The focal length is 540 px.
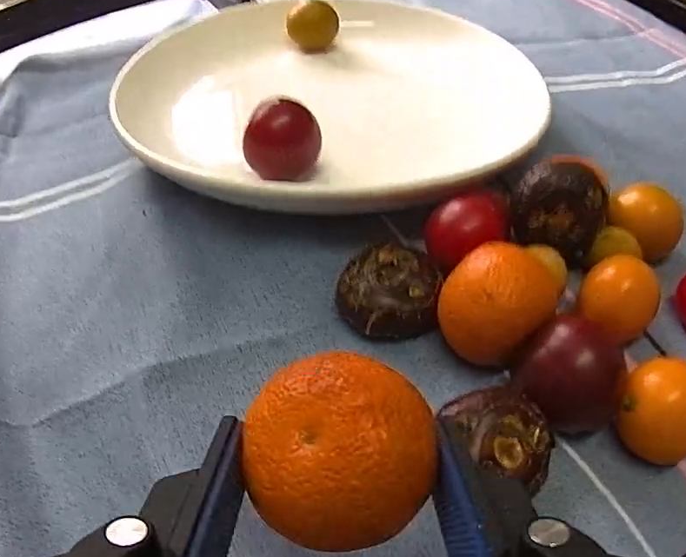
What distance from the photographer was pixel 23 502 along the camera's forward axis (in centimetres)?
15.0

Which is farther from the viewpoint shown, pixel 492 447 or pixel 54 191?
pixel 54 191

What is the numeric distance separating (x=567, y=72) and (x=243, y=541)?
0.40 metres

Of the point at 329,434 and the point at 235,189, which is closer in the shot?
the point at 329,434

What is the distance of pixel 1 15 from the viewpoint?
353 millimetres

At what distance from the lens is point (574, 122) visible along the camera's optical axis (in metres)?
0.32

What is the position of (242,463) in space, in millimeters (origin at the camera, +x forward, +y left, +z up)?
(106, 21, -39)

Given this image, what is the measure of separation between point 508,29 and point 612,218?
0.28 metres

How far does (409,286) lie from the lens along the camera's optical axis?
202 millimetres

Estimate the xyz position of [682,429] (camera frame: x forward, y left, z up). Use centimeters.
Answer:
(14.9, -11.5, -5.0)

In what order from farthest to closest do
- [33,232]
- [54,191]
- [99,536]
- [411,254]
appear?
[54,191] → [33,232] → [411,254] → [99,536]

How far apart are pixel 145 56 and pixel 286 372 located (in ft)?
0.92

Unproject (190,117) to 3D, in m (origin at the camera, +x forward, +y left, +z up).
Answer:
(0.303, 0.091, 0.097)

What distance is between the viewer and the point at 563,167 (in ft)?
0.69

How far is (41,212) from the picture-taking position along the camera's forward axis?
0.26 meters

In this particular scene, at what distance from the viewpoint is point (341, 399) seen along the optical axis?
10.5 cm

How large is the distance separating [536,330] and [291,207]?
11.1 centimetres

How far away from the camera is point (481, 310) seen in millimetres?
175

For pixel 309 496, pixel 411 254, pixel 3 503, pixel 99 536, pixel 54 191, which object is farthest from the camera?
pixel 54 191

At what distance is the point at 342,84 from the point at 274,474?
11.37 inches

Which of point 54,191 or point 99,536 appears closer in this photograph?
point 99,536

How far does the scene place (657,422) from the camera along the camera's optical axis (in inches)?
6.00
